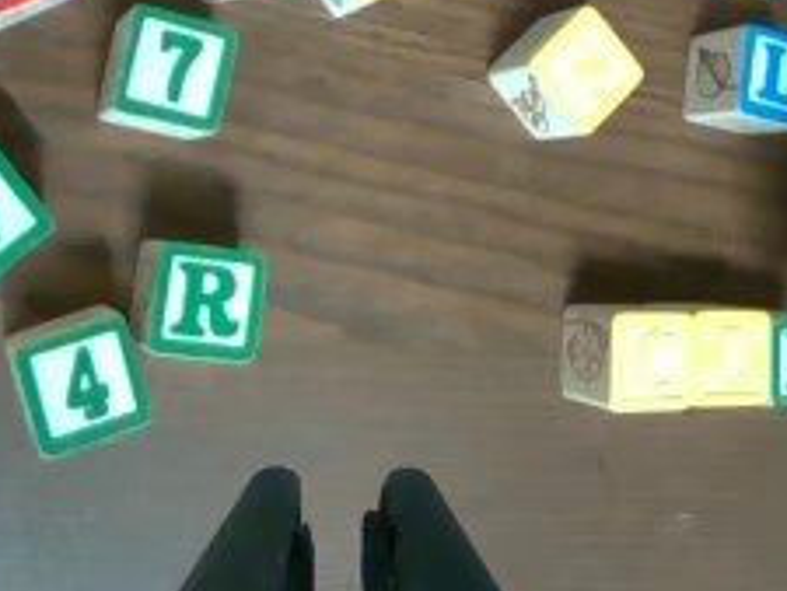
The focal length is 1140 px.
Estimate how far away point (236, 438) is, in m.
0.338
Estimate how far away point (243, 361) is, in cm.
30.9
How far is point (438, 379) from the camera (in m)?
0.361
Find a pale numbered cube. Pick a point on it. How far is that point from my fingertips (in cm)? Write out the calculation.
Where the fingertips would meet: at (315, 533), depth ≈ 9.5 cm
Pale numbered cube: at (564, 78), depth ≈ 34.9 cm
Ahead = object depth - fingertip depth = 34.9 - 9.5 = 25.4 cm
Right of the fingertips ≈ 7.4 cm
Down from the fingertips ≈ -5.0 cm
Distance = sqrt(ahead^2 + right^2 + down^2) = sqrt(25.4^2 + 7.4^2 + (-5.0)^2) = 26.9 cm
